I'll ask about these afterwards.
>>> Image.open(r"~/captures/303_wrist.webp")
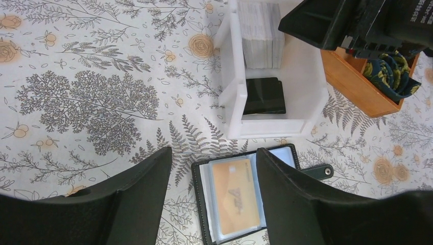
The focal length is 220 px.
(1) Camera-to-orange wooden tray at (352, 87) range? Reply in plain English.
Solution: Depth: 0.356 m.
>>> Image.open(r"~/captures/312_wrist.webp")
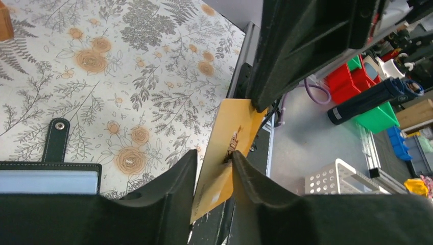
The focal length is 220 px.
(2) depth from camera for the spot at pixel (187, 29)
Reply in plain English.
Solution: Around 0.503 m.
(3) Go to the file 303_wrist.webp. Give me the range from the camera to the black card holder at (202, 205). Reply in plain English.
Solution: I'd say 0.267 m.
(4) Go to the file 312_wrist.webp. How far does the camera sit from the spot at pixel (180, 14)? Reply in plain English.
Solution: 0.516 m.
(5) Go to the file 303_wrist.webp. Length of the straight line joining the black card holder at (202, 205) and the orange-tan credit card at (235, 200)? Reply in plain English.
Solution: Close to 0.042 m.
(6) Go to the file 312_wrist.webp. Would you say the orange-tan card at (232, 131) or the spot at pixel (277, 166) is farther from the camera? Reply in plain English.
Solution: That's the spot at pixel (277, 166).
